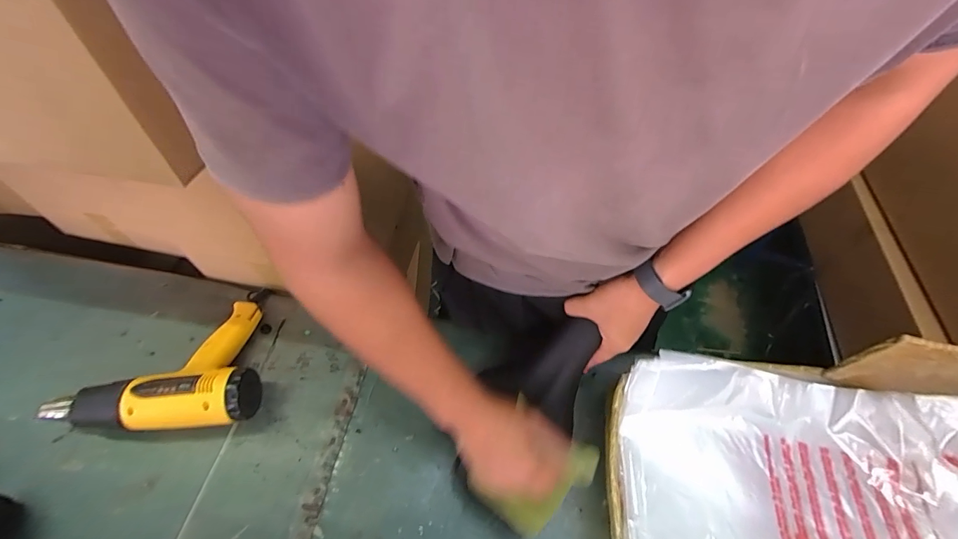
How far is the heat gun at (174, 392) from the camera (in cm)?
62.6
